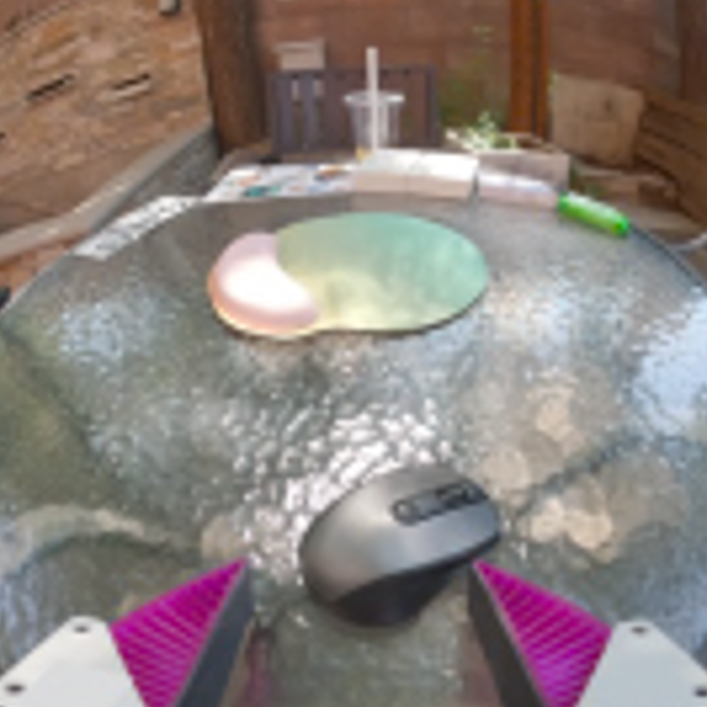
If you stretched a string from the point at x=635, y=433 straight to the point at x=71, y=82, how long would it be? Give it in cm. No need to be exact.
390 cm.
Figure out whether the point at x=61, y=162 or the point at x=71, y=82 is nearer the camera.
The point at x=71, y=82.
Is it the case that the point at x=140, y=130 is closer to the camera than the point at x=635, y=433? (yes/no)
No.
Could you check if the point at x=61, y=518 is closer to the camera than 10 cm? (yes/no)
No.
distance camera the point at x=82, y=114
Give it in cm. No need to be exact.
274 cm.
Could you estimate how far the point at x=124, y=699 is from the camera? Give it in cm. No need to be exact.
6 cm.
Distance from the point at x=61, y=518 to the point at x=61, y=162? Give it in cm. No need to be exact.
387 cm.
